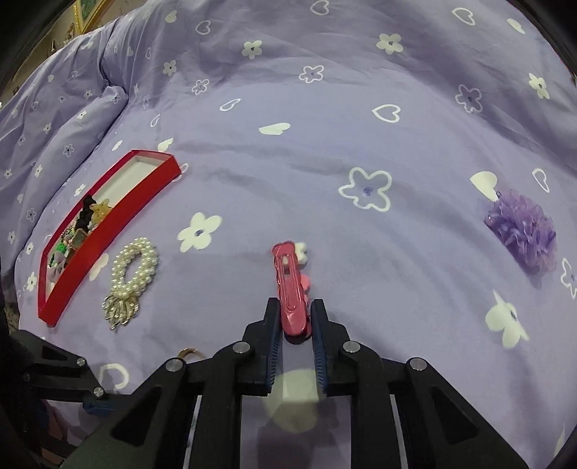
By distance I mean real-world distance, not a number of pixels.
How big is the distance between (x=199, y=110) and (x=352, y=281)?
0.405 m

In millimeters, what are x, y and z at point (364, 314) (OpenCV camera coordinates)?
(40, 38, 117)

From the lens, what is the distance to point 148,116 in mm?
408

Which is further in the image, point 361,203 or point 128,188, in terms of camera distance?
point 128,188

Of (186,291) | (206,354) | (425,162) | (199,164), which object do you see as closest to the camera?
(206,354)

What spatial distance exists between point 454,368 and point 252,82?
0.460 meters

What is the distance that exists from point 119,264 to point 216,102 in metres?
0.321

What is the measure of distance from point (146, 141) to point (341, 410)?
1.756ft

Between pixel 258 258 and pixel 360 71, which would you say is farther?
pixel 360 71

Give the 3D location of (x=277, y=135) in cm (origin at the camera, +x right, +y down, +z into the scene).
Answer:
(-1.7, -12.6, 22.9)

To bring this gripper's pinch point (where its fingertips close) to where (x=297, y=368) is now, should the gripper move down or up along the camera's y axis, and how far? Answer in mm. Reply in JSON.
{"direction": "down", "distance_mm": 30}

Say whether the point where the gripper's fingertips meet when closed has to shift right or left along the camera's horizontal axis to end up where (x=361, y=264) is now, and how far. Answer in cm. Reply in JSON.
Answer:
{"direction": "right", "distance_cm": 4.2}

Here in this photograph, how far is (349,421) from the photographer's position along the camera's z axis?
0.086 m

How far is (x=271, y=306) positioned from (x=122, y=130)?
0.695 m

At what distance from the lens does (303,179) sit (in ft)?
0.605

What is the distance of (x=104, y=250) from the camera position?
19.7 centimetres

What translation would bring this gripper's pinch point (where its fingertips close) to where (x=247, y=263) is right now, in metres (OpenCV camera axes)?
(-0.033, -0.025, 0.023)

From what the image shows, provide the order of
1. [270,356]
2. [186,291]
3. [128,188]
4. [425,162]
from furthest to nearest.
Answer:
[128,188], [425,162], [186,291], [270,356]

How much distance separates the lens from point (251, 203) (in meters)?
0.182

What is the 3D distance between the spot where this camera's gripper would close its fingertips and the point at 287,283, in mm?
16

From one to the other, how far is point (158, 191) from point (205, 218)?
0.379ft

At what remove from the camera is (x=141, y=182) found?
21.3cm

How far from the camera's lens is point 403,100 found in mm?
223

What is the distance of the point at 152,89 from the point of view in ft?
1.286

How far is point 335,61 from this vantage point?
259 mm

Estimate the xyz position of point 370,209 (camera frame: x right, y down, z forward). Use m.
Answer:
(0.058, -0.029, 0.158)

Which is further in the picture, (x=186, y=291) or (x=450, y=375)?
(x=186, y=291)
